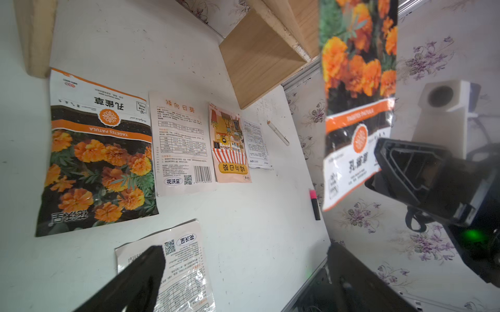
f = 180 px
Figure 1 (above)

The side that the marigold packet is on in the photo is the left.
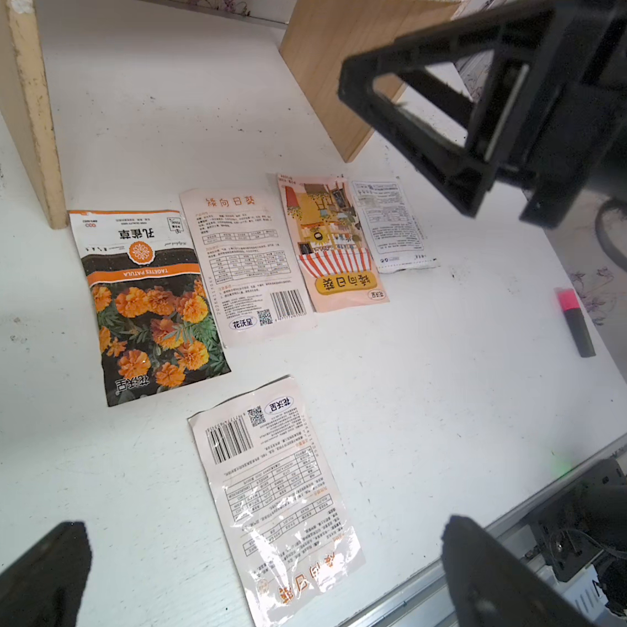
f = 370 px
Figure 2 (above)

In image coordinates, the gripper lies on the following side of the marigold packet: right.
